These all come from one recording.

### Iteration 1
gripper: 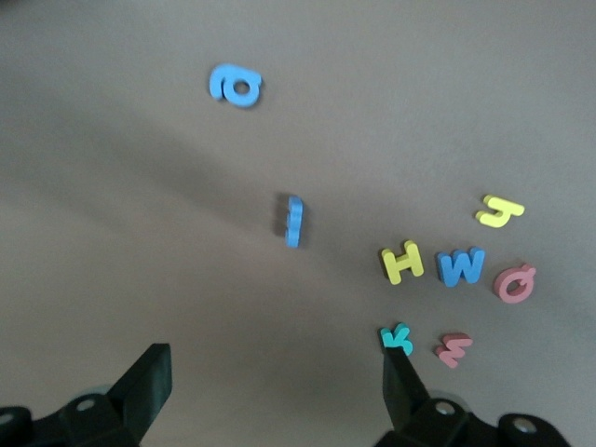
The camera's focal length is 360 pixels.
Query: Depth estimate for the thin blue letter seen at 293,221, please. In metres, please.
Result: 0.266

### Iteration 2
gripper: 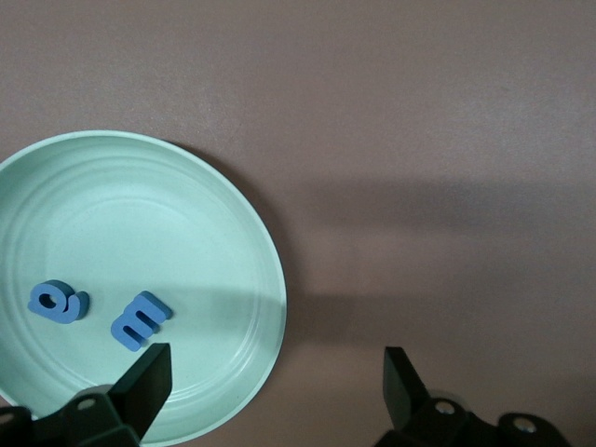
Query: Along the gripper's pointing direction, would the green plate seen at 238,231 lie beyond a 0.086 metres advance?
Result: No
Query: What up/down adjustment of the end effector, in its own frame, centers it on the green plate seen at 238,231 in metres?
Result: 0.054 up
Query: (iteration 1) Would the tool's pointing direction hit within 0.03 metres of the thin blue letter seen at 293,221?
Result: No
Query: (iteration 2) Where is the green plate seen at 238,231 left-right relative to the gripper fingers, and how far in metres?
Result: 0.029 left
